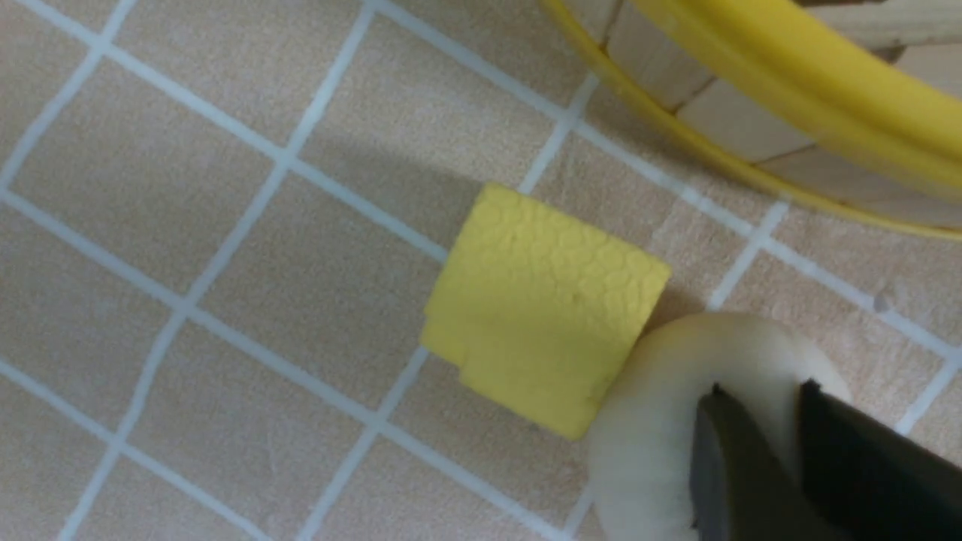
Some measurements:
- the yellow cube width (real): 3.7 centimetres
